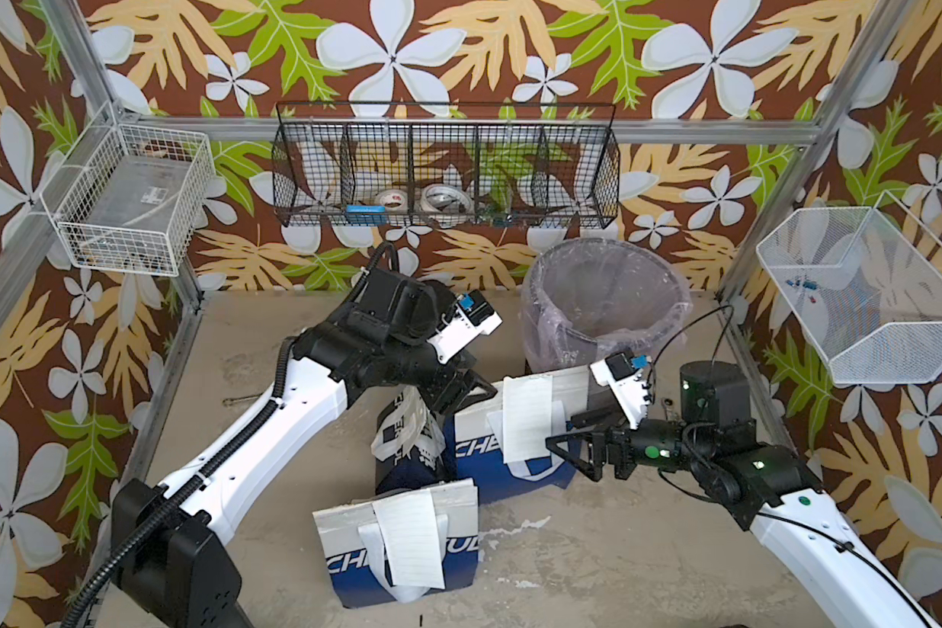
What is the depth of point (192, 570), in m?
0.417
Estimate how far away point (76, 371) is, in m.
0.868
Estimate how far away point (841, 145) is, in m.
0.939
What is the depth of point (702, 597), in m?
0.835
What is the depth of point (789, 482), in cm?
53.4
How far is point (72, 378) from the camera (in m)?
0.862
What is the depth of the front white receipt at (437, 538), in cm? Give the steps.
Edges: (430, 488), (444, 587)
Real span ≈ 12.7 cm
Span in the image = √((444 − 430)² + (587 − 488)²) = 100 px
Focal length ≈ 560 px
Distance = focal length × real span ÷ span in the image = 560 × 12.7 ÷ 100 = 71.1 cm
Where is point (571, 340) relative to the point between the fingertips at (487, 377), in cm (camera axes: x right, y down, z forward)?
12.7, -5.2, 5.1
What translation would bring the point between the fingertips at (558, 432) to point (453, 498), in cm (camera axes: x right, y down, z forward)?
-14.1, 6.9, -6.6
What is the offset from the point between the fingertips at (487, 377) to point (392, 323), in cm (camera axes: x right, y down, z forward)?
-11.9, -6.7, -13.8
